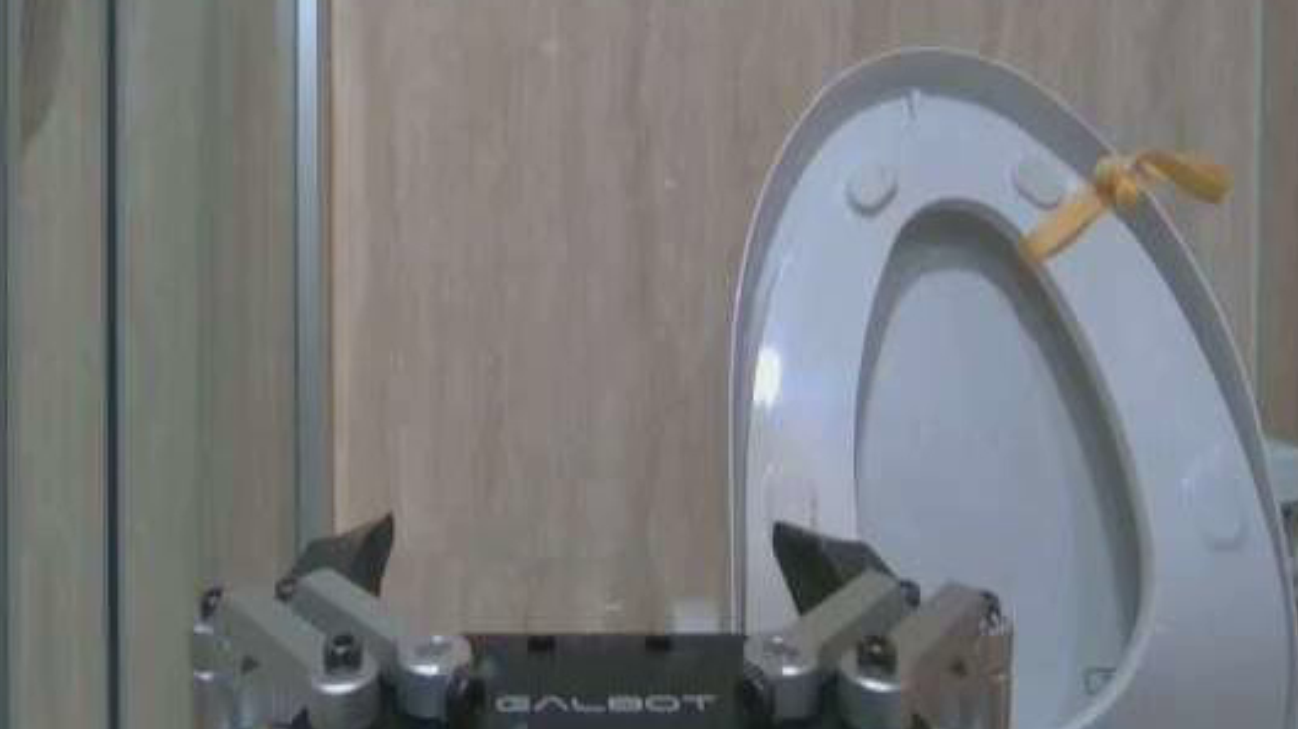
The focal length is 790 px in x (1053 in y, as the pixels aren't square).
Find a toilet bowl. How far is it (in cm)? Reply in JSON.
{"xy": [1029, 430], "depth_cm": 62.5}
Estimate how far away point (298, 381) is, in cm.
85.5
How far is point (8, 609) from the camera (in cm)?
42.2
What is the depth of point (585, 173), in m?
0.903
